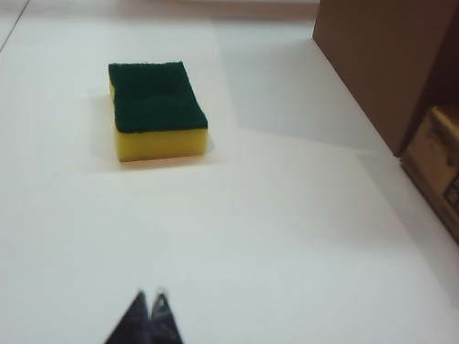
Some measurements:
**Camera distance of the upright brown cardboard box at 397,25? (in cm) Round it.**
About 33 cm.

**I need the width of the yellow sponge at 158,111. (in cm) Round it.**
About 7 cm across.

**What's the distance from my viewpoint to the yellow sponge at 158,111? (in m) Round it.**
The depth is 0.32 m.

